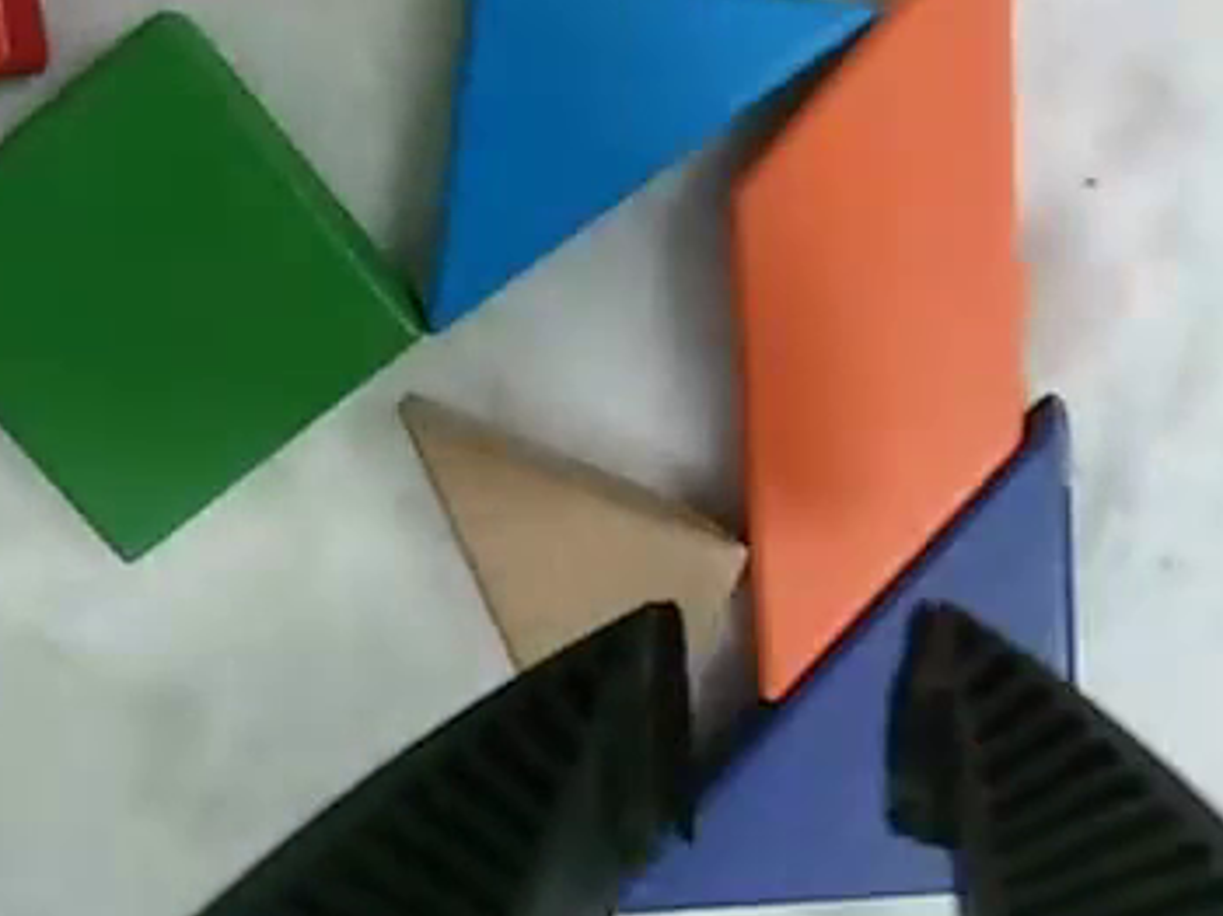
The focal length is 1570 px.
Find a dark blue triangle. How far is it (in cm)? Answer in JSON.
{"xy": [794, 830], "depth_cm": 15.5}
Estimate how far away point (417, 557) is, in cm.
15.3
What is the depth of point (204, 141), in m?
0.134
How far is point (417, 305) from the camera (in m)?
0.144
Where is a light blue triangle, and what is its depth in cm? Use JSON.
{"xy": [609, 64], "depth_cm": 13.3}
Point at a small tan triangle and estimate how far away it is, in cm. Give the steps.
Position in the image: (571, 543)
Opposite edges: (507, 650), (583, 465)
Span in pixels = √((583 − 507)² + (650 − 465)²) = 200 px
Physical span ≈ 1.9 cm
Depth = focal length × physical span ÷ span in pixels = 1570 × 1.9 ÷ 200 = 14.9 cm
